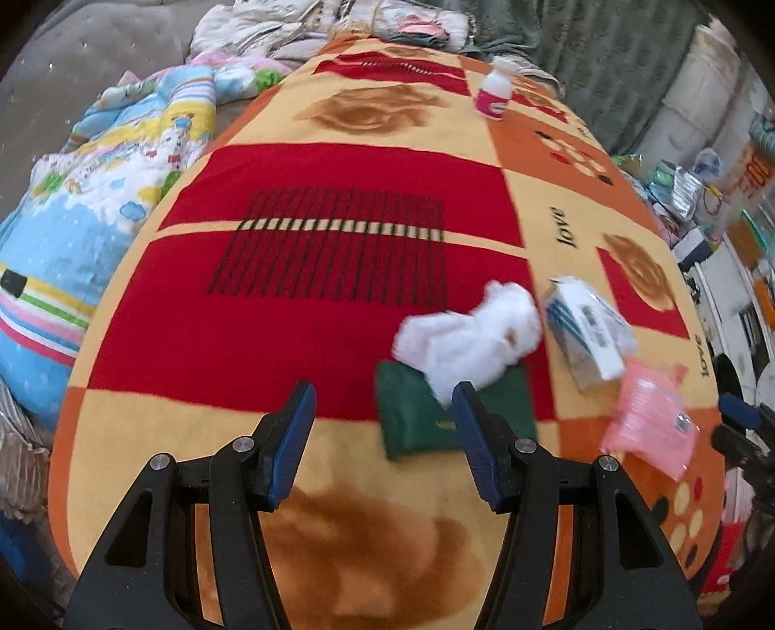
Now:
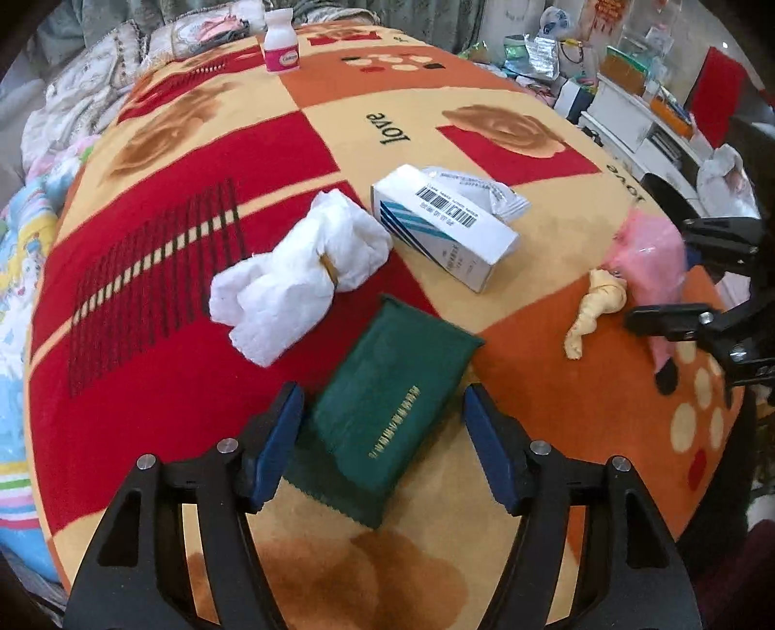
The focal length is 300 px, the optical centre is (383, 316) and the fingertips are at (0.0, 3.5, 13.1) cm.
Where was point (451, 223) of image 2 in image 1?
[593, 340]
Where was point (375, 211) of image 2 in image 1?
[546, 299]
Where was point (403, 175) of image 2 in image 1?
[577, 288]
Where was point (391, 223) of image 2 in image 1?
[554, 317]
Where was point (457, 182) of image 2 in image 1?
[603, 309]
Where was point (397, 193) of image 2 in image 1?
[569, 300]
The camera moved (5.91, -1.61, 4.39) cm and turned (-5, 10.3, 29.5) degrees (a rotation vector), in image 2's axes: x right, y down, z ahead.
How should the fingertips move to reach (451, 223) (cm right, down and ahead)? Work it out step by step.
In image 1: (593, 340)
Lens distortion: too large to triangulate
Estimated depth: about 12.8 cm
Right of the camera: about 3.1 cm
Down from the camera: about -4.2 cm
Offset = (right, down, depth) - fingertips = (3.1, -4.2, 12.8) - (0.0, 3.5, 13.1) = (3.1, -7.7, -0.3) cm
Is that point where the fingertips would close? no
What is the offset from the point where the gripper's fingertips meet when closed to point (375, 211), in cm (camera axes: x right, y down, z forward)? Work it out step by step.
In image 1: (546, 299)
Lens distortion: too large to triangulate
Estimated depth: about 15.4 cm
Right of the camera: about -0.5 cm
Down from the camera: about -5.7 cm
Offset = (right, down, depth) - fingertips = (-0.5, -5.7, 15.4) - (0.0, 3.5, 13.1) = (-0.5, -9.2, 2.3) cm
Is that point where the fingertips would close? no
